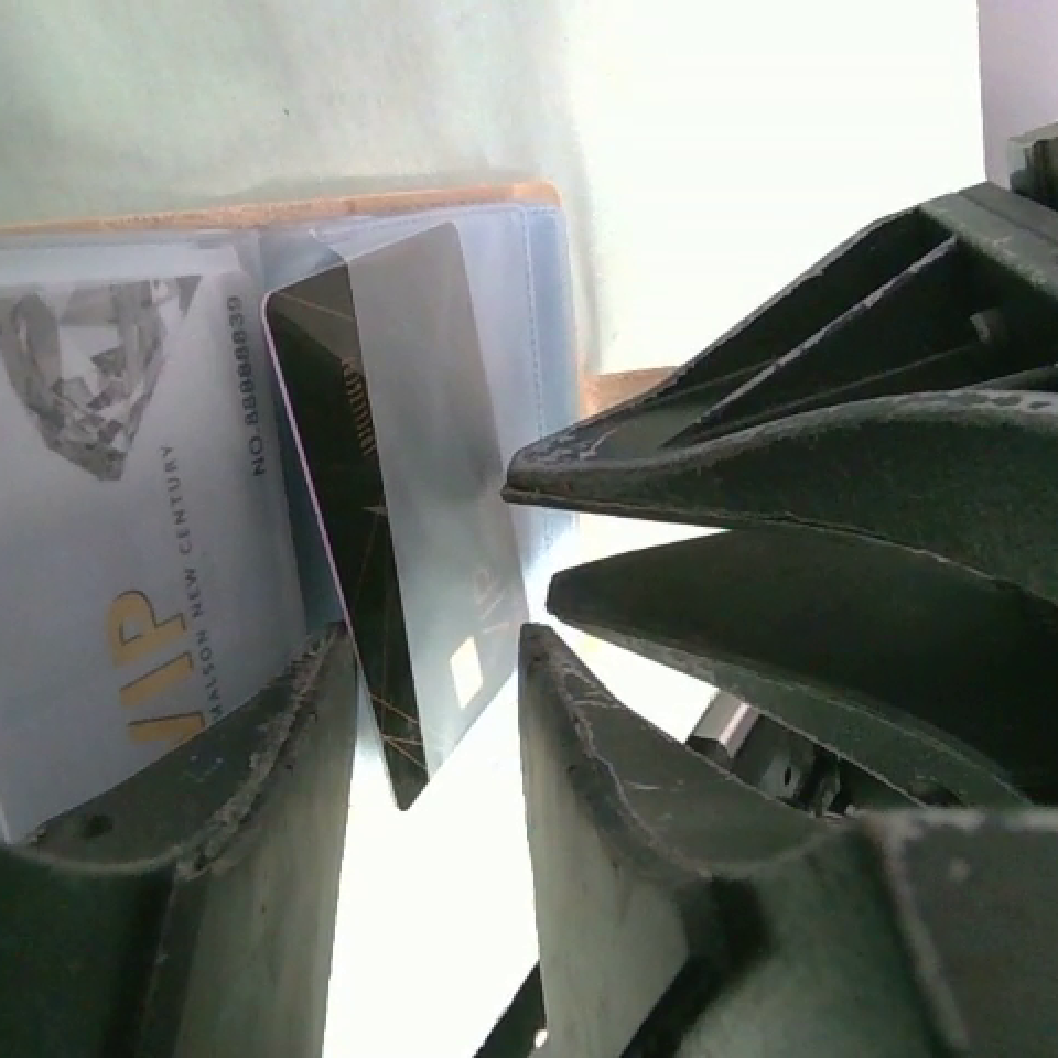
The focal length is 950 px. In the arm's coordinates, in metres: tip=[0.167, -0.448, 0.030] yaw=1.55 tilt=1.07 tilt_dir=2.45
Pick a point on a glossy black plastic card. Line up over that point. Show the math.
Glossy black plastic card: pixel (397, 508)
Spot straight below the gripper: (382, 634)
Offset right in the picture ~ 0.002 m
Offset up in the picture ~ 0.021 m
Picture right, in the arm's axes = (cos(yaw), sin(yaw)) = (cos(1.55), sin(1.55)) = (0.021, 1.000)
Picture up, in the arm's axes = (-sin(yaw), cos(yaw)) = (-1.000, 0.021)
Move = offset right * picture right + offset up * picture up = 0.002 * (0.021, 1.000) + 0.021 * (-1.000, 0.021) = (-0.021, 0.002) m
Goal = tip + move = (0.167, -0.448) + (-0.021, 0.002) = (0.146, -0.446) m
Distance to move = sqrt((-0.021)**2 + 0.002**2) = 0.021 m
Lined up before moving (within 0.02 m)? 0.021 >= 0.02, so no
